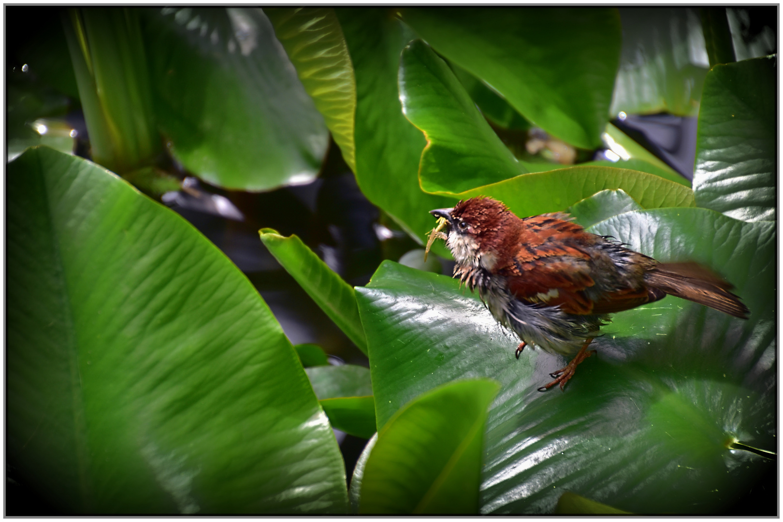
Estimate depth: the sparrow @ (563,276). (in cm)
26.3cm
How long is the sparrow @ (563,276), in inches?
5.7in
